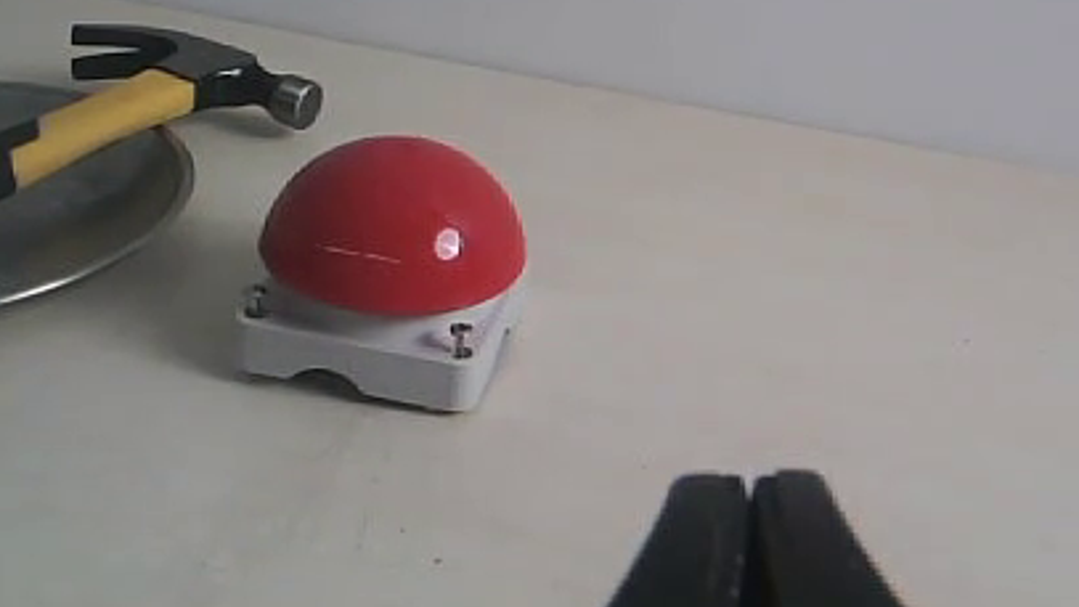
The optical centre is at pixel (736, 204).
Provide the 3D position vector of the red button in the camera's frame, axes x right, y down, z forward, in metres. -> (-0.113, 0.006, 0.427)
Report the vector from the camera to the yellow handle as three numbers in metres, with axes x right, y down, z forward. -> (-0.238, -0.044, 0.532)
